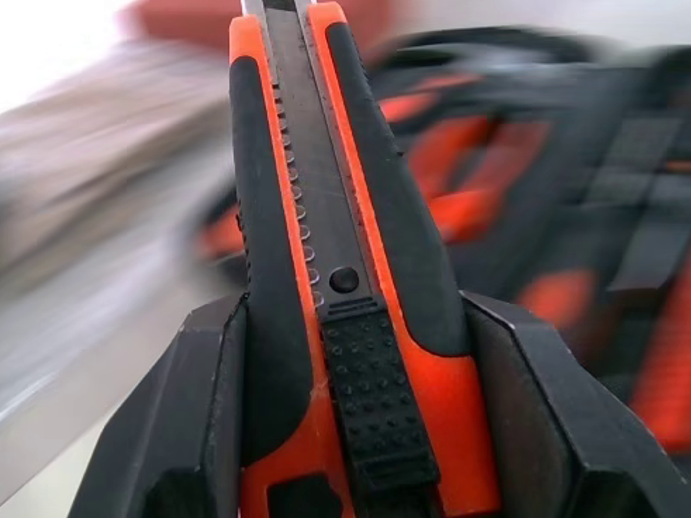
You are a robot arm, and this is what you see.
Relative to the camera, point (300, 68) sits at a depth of 11.7 cm.
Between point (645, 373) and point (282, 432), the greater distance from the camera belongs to point (645, 373).
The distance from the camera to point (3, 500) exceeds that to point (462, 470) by 13.5 cm.
